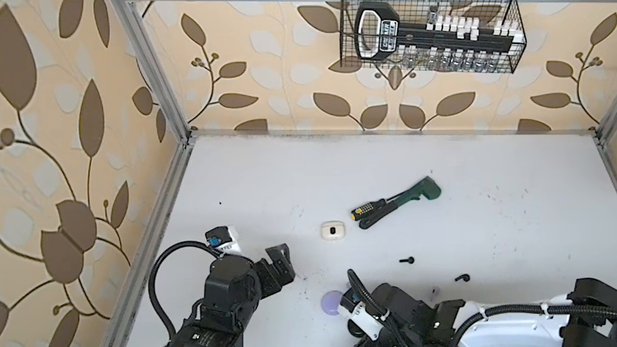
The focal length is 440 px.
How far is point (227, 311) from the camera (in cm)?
61.6
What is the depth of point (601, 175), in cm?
113.7
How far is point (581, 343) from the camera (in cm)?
45.8
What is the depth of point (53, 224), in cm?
77.4
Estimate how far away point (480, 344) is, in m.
0.580
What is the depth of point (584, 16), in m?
0.994
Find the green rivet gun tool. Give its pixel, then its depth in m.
(366, 214), 1.032 m
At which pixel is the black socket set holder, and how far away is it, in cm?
(379, 31), 84.8 cm
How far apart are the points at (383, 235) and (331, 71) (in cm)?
42.8
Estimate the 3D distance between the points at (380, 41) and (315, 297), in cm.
53.9
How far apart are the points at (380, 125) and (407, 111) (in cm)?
9.1
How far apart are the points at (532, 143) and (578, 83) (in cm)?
18.9
